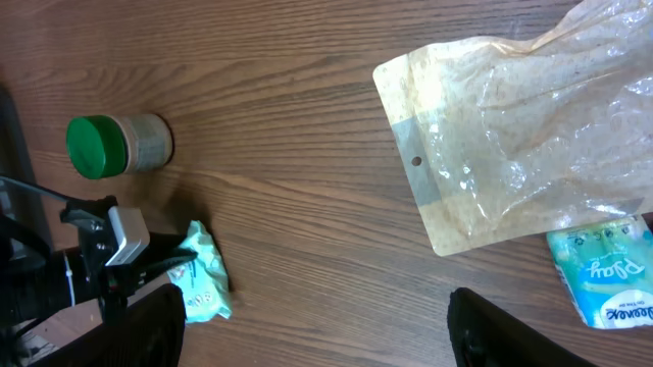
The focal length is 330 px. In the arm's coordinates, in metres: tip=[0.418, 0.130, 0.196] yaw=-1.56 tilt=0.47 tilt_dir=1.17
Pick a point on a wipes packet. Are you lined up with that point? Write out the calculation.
Wipes packet: pixel (602, 251)
Going straight down, the gripper lands at: (423, 175)
Offset right in the picture ≈ 0.116 m
Offset up in the picture ≈ -0.035 m
Picture right, in the arm's axes = (cos(yaw), sin(yaw)) = (cos(-1.56), sin(-1.56)) = (0.011, -1.000)
Picture up, in the arm's axes = (-sin(yaw), cos(yaw)) = (1.000, 0.011)
Move = offset right × picture right + offset up × picture up = 0.116 × (0.011, -1.000) + (-0.035) × (1.000, 0.011) = (-0.034, -0.116) m
Target = tip + move = (0.418, 0.130) + (-0.034, -0.116) = (0.384, 0.014) m
Distance to move = √((-0.034)² + (-0.116)²) = 0.121 m
Lined up (within 0.02 m)? 0.121 ≥ 0.02, so no
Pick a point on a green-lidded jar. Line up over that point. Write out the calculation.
Green-lidded jar: pixel (116, 144)
Going straight down, the gripper lands at: (423, 175)
Offset right in the picture ≈ -0.295 m
Offset up in the picture ≈ 0.010 m
Picture right, in the arm's axes = (cos(yaw), sin(yaw)) = (cos(-1.56), sin(-1.56)) = (0.011, -1.000)
Picture up, in the arm's axes = (-sin(yaw), cos(yaw)) = (1.000, 0.011)
Move = offset right × picture right + offset up × picture up = -0.295 × (0.011, -1.000) + 0.010 × (1.000, 0.011) = (0.007, 0.295) m
Target = tip + move = (0.418, 0.130) + (0.007, 0.295) = (0.425, 0.425) m
Distance to move = √(0.007² + 0.295²) = 0.295 m
Already lined up (within 0.02 m)? 0.295 ≥ 0.02, so no
